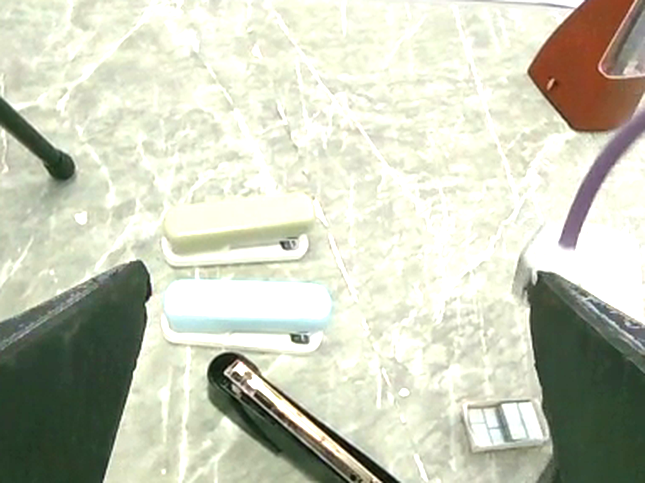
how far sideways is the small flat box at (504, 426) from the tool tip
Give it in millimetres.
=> 102 to the right
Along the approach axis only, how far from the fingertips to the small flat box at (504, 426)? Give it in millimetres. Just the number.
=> 91
